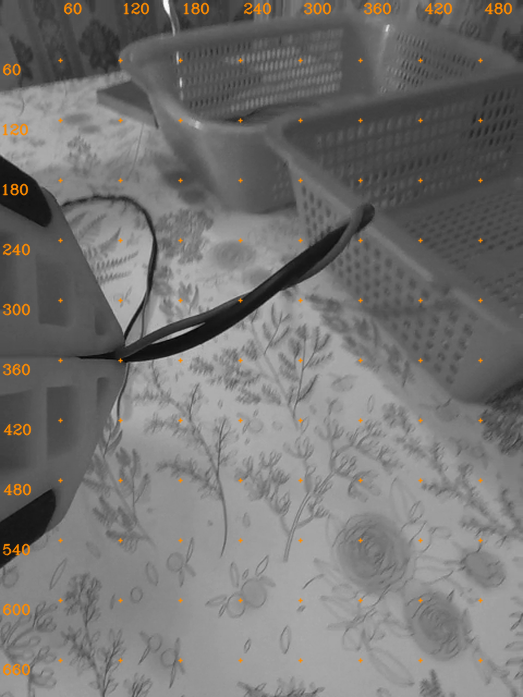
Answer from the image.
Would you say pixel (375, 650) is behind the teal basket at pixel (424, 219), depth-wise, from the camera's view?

No

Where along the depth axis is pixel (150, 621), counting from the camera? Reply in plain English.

The distance from the camera to pixel (150, 621) is 19.9 centimeters.

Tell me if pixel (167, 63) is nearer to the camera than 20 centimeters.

No

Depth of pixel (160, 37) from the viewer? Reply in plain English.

Pixel (160, 37) sits 46.2 centimeters from the camera.

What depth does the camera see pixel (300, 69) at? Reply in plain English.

Measured from the camera, pixel (300, 69) is 55.3 centimeters away.

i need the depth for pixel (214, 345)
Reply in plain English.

The distance between the lens and pixel (214, 345) is 30.9 centimeters.

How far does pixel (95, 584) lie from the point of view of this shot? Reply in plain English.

The z-distance from the camera to pixel (95, 584) is 20.9 centimeters.

